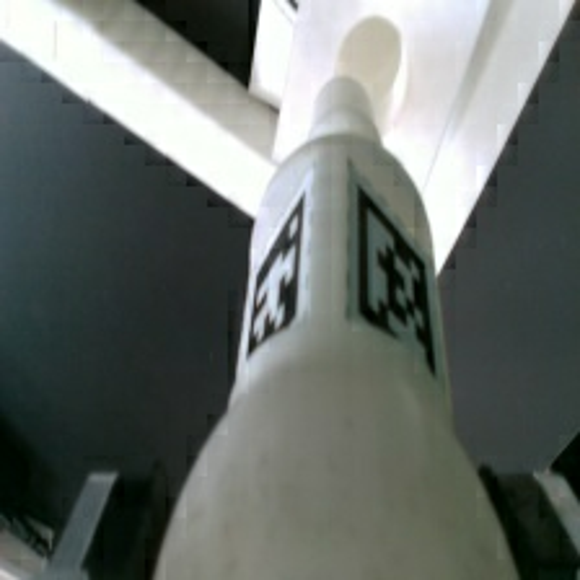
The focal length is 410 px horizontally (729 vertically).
The range from the camera to pixel (501, 218) is 0.227 m.
Looking at pixel (169, 324) and pixel (539, 27), the one further back is pixel (169, 324).
The depth of pixel (488, 40) is 0.169 m.
In the depth comparison of pixel (32, 332) and pixel (563, 177), the closer one is pixel (563, 177).
In camera coordinates, pixel (16, 335) has a depth of 0.288 m.
